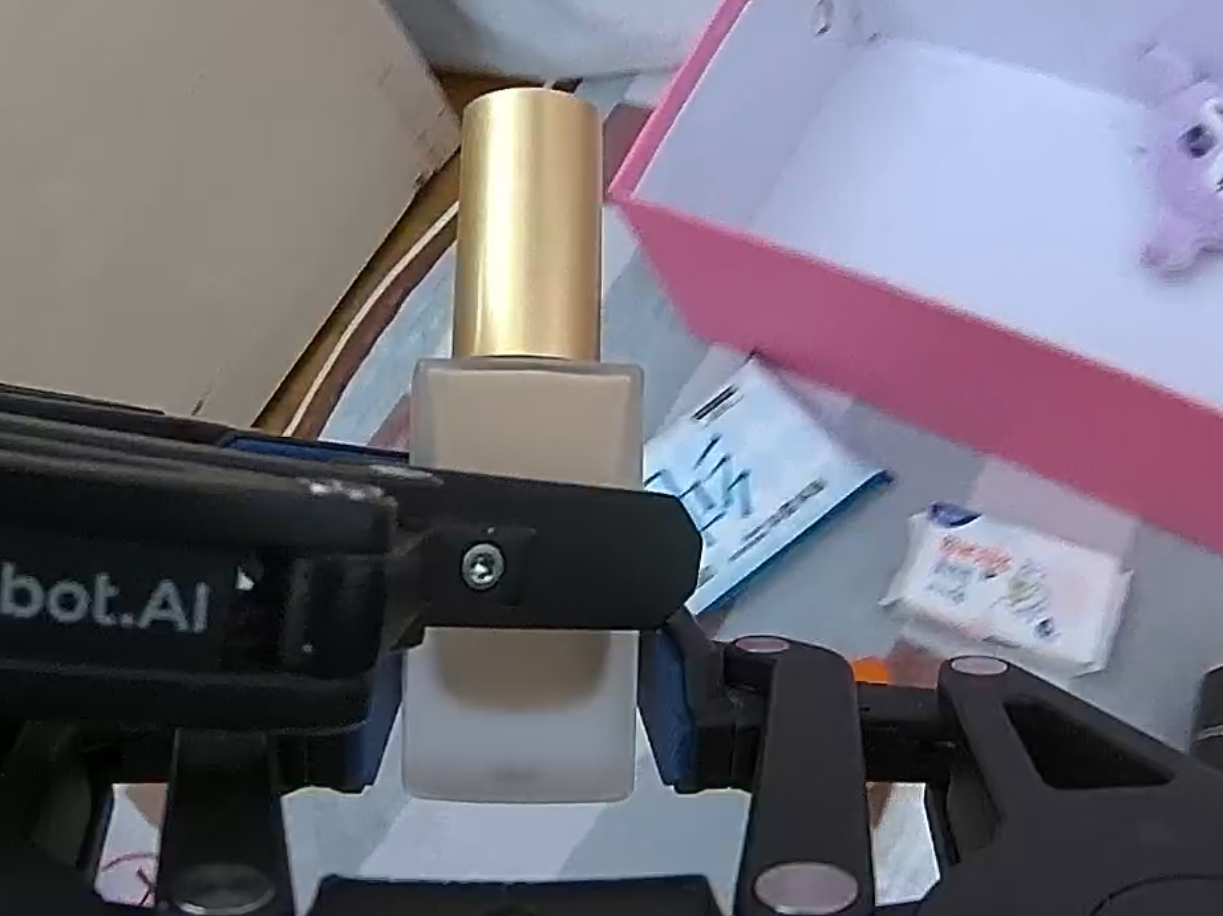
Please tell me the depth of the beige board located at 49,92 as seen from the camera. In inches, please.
14.5 inches from the camera.
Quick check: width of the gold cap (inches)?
About 0.8 inches across.
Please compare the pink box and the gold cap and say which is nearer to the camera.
Looks like the gold cap.
